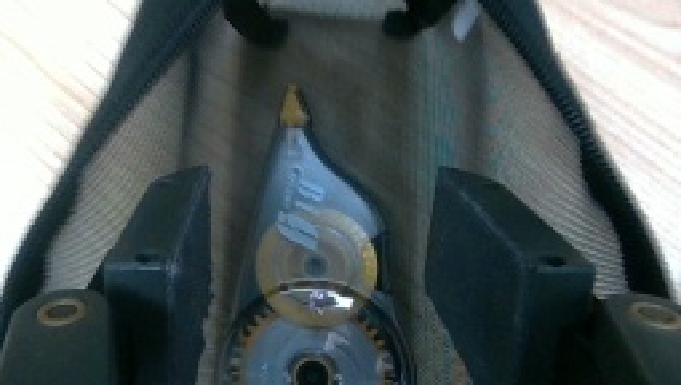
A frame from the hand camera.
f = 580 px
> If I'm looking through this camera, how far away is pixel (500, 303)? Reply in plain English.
Pixel (500, 303) sits 80 millimeters from the camera.
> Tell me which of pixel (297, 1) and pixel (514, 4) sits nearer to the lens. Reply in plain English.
Of pixel (297, 1) and pixel (514, 4), the camera is closer to pixel (514, 4).
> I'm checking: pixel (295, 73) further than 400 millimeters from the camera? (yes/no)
no
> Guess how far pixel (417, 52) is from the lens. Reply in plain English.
The distance from the camera to pixel (417, 52) is 179 millimeters.
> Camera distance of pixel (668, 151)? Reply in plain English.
The z-distance from the camera to pixel (668, 151) is 179 millimeters.
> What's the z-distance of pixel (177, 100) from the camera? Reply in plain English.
The range from the camera to pixel (177, 100) is 169 millimeters.
